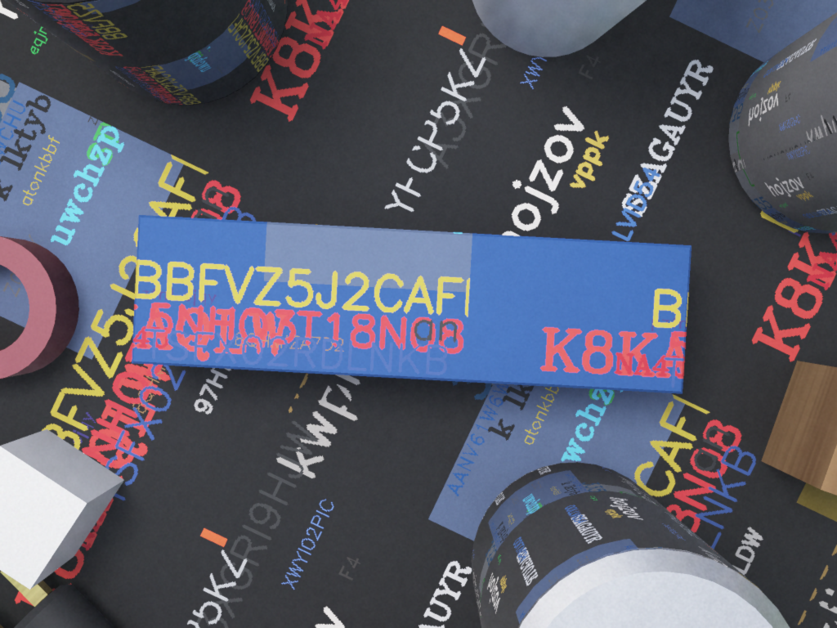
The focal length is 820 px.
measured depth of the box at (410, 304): 0.259 meters
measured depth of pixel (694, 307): 0.298 meters
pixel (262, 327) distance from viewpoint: 0.259 meters
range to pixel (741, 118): 0.280 meters
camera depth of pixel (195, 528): 0.300 meters
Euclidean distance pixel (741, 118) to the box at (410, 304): 0.132 meters
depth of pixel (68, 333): 0.293 meters
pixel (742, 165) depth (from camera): 0.284 meters
